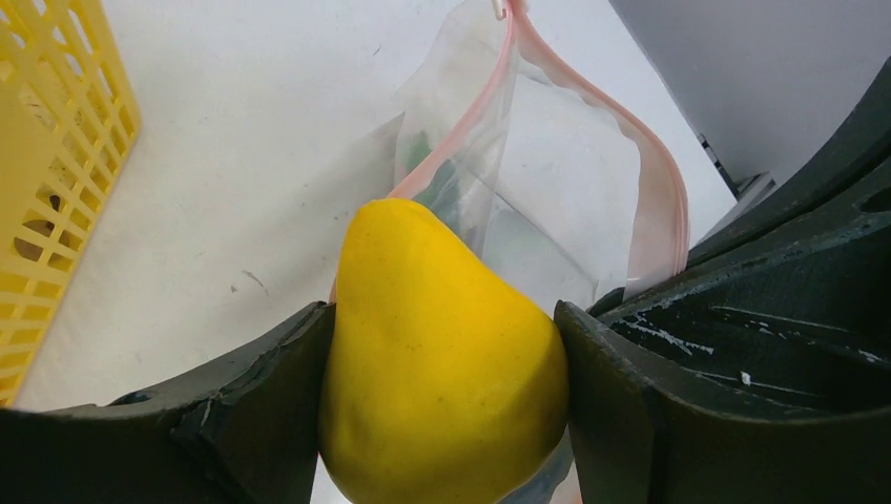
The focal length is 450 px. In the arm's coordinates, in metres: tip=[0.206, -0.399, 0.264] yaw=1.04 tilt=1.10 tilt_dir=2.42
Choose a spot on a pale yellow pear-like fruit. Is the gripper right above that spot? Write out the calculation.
Pale yellow pear-like fruit: pixel (447, 387)
Where the gripper would land: (441, 318)
Gap right in the picture ≈ -0.012 m
Gap up in the picture ≈ -0.019 m
Picture right, in the arm's axes = (cos(yaw), sin(yaw)) = (cos(1.04), sin(1.04)) = (0.506, 0.862)
Picture up, in the arm's axes = (-sin(yaw), cos(yaw)) = (-0.862, 0.506)
Move = gap right × picture right + gap up × picture up = -0.012 × (0.506, 0.862) + (-0.019) × (-0.862, 0.506) = (0.010, -0.020) m
Goal = tip + move = (0.206, -0.399) + (0.010, -0.020) = (0.216, -0.419) m
Distance to move = √(0.010² + (-0.020)²) = 0.022 m
Lined up (within 0.02 m)? 0.022 ≥ 0.02, so no
